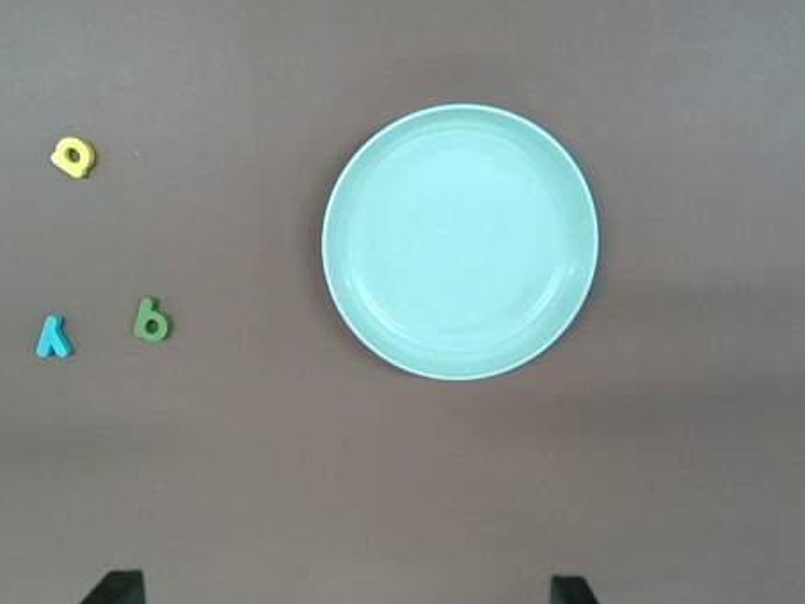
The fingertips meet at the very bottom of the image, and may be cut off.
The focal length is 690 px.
Give the horizontal offset in the image from the fingertips to the blue plate at (462, 235). Use meters. Reply in plain English.
The side-to-side move that centers the gripper on the blue plate at (462, 235) is 0.06 meters right.
What vertical correction in the tool frame aligns the tool tip with the blue plate at (462, 235) in meters? Reply in plain English.
In the gripper's frame, the blue plate at (462, 235) sits relative to its pointing line, up or down, at 0.10 meters up.
